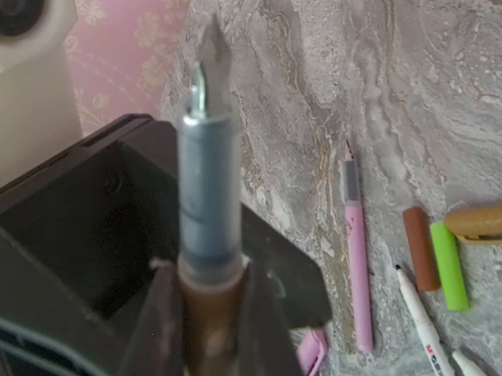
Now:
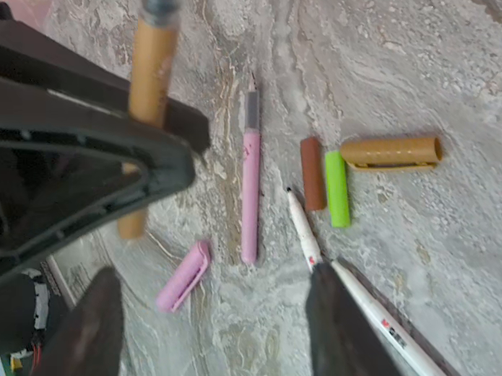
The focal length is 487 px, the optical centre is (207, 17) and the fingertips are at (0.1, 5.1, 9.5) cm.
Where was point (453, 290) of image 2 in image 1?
out of view
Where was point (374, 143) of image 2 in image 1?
[483, 211]
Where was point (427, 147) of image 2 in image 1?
out of view
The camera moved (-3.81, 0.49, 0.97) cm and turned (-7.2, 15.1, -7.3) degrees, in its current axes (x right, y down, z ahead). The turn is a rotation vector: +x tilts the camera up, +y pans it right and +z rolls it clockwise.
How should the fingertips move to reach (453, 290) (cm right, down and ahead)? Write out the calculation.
Match in image 1: out of view, so can't triangulate
Estimated depth ≈ 25.1 cm
Right of the camera ≈ 12.7 cm
Down from the camera ≈ 13.2 cm
From the fingertips = (right, down, depth) − fingertips = (12.7, 13.2, 25.1) − (0.1, 5.1, 9.5) = (12.6, 8.1, 15.6) cm
If I closed now, would that point be between the fingertips? no
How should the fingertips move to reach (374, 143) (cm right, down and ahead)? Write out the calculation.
Match in image 1: (483, 211)
Lens distortion: small
Without the rotation = (483, 211) rotated by (7.2, -15.1, 7.3) degrees = (306, 150)
Parallax in x = 306 − 374 = -68 px
Pixels from centre = 306 − 207 = 99 px
Depth = (focal length × move right − pixels from centre × move ahead) / parallax = (487 × (-3.81) − 99 × 0.97) / (-68) = (-1855.47 − 96.03) / (-68) = -1951.5 / (-68) = 28.7 cm
Right of the camera ≈ 9.9 cm
Down from the camera ≈ 7.0 cm
From the fingertips = (right, down, depth) − fingertips = (9.9, 7.0, 28.7) − (0.1, 5.1, 9.5) = (9.8, 1.9, 19.2) cm
If I closed now, would that point be between the fingertips? no
